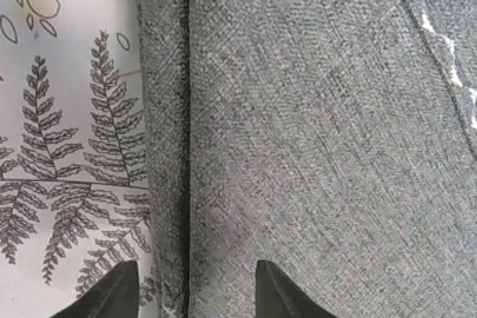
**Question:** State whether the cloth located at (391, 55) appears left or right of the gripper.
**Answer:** right

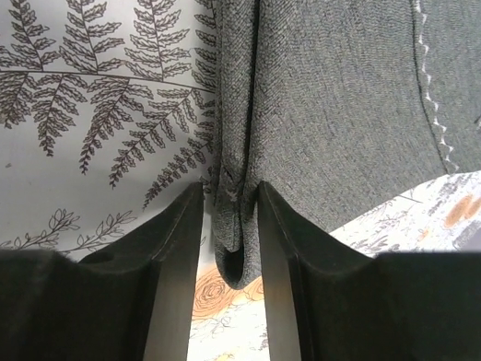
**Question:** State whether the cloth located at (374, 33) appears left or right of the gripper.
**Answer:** right

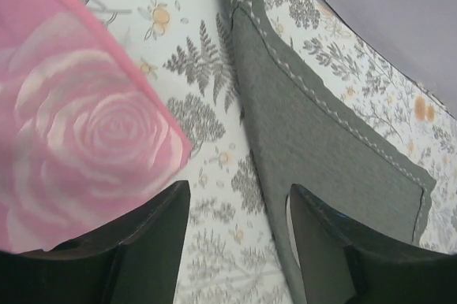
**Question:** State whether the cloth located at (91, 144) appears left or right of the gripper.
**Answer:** left

